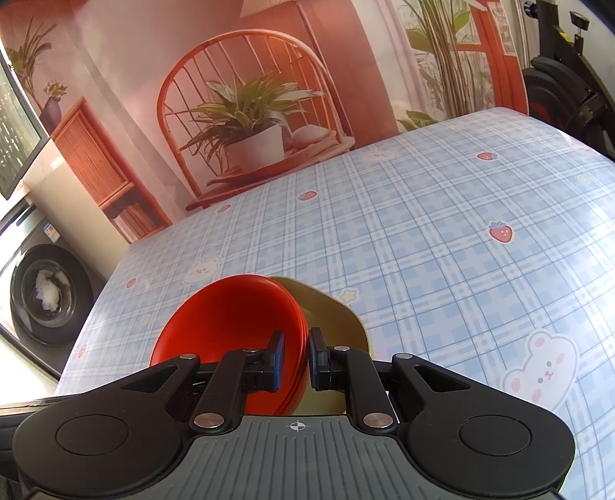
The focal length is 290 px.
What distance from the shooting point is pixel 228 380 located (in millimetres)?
74

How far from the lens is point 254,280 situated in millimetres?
178

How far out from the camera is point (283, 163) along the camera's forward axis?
66.0 cm

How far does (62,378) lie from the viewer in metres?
0.363

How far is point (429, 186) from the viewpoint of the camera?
1.046ft

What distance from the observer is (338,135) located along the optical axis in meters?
0.625

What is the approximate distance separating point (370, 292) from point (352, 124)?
0.510 m

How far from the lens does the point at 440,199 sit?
0.966ft

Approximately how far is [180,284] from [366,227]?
270 mm

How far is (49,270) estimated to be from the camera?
103.6cm

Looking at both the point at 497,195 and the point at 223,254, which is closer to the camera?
the point at 497,195

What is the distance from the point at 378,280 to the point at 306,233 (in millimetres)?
130

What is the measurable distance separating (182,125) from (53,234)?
109.3 cm

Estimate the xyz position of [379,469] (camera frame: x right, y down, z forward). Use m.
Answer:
(0.015, 0.037, 0.041)

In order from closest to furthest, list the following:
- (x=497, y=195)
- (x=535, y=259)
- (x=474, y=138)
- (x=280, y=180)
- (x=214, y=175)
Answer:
(x=535, y=259), (x=497, y=195), (x=474, y=138), (x=280, y=180), (x=214, y=175)

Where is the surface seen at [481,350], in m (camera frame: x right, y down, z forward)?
(0.132, 0.059, 0.167)

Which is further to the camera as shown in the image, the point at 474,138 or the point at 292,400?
the point at 474,138

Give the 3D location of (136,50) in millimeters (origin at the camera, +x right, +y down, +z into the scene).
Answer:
(-362, -496, 437)

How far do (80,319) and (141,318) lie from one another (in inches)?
43.90

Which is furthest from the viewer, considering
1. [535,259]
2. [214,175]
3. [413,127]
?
[214,175]

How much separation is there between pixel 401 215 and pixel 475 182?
0.110 meters

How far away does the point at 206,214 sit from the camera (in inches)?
21.54

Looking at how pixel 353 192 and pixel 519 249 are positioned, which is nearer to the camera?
pixel 519 249
